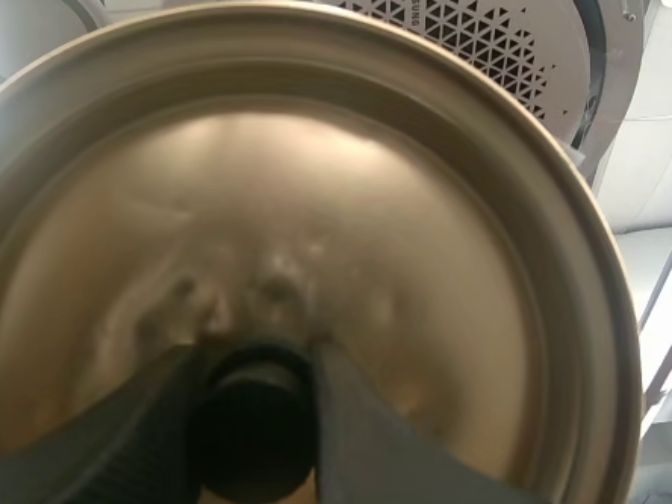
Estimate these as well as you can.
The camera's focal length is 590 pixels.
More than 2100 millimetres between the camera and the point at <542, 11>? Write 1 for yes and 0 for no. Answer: 0
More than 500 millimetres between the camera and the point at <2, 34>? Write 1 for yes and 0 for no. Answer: 1
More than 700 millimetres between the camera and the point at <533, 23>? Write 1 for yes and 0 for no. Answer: 1
